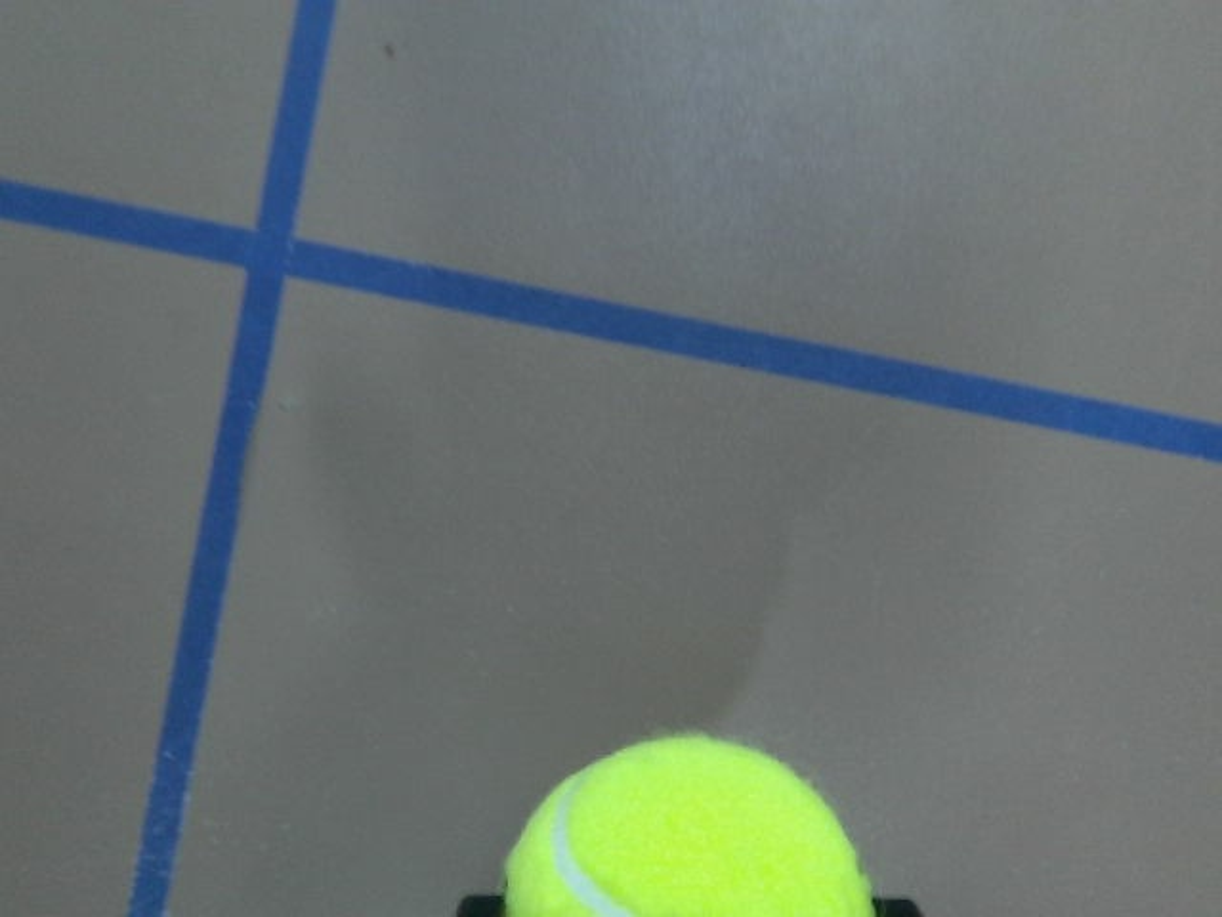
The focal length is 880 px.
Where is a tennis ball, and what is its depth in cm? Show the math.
Position in the image: (680, 826)
Edge pixels: (526, 826), (841, 826)
Size in pixels = 841 - 526 = 315 px
Actual size: about 5.3 cm
Distance from the camera = focal length * actual size / size in pixels = 880 * 5.3 / 315 = 14.8 cm
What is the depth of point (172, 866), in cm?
23.7
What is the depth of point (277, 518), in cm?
23.5
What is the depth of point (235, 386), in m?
0.233
